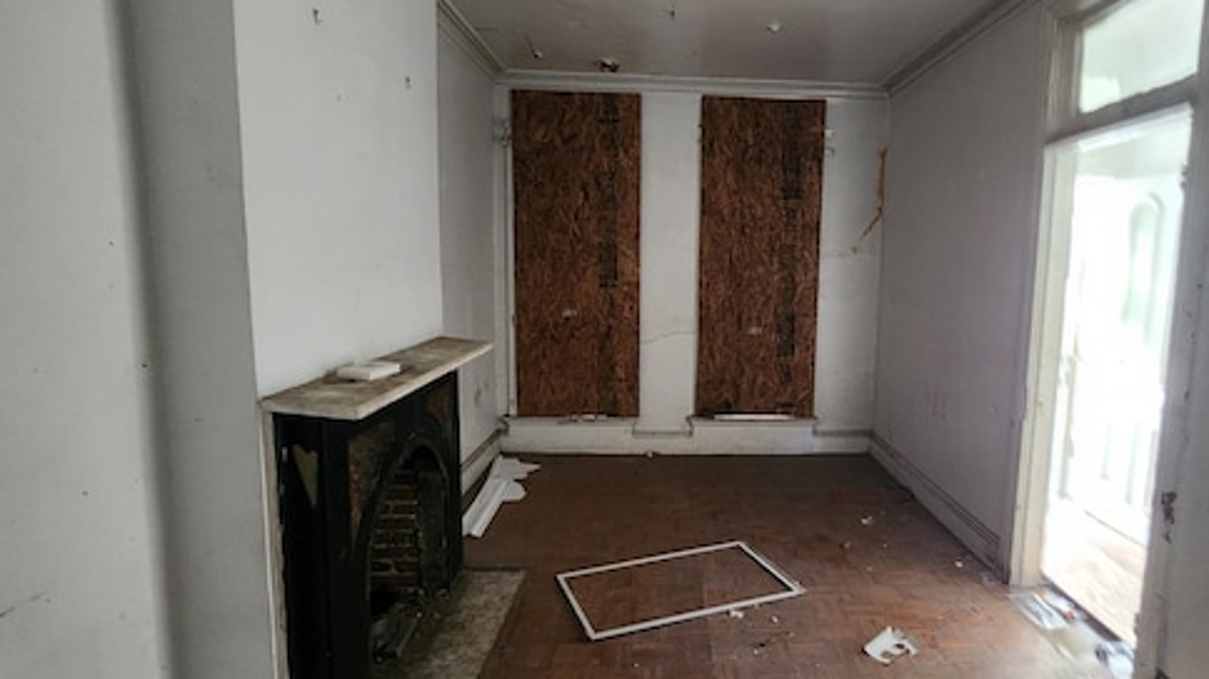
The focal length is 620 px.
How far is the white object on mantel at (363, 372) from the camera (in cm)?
169.0
